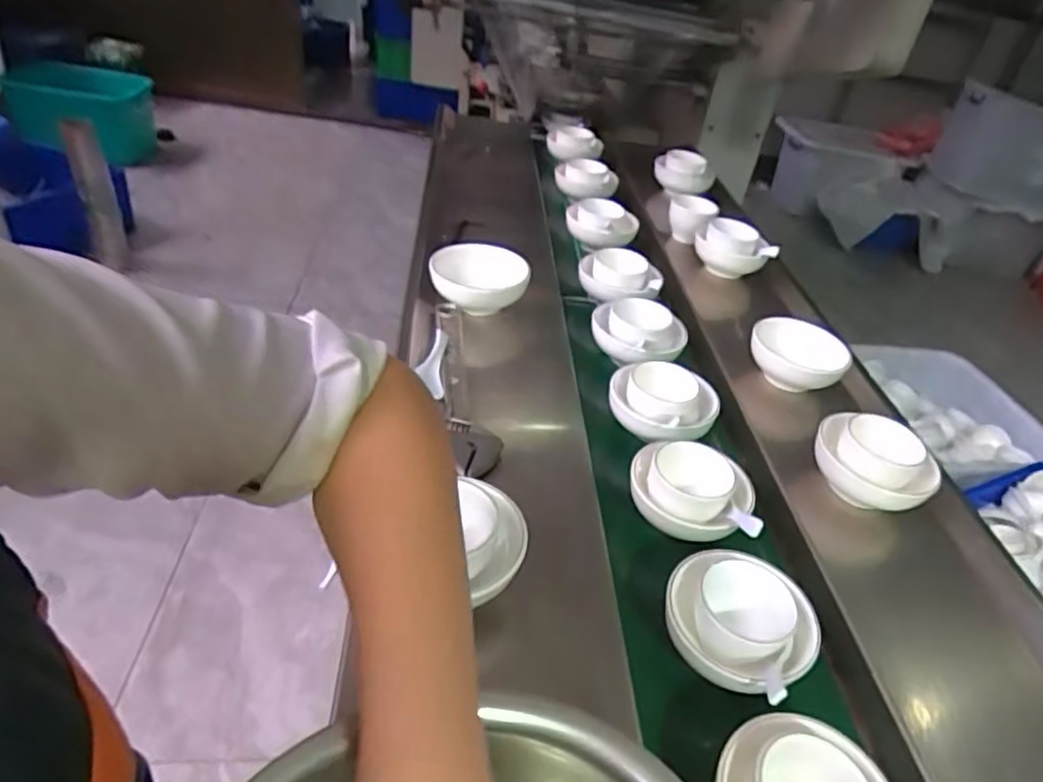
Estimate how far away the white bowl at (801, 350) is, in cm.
81.3
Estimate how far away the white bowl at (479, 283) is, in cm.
82.1
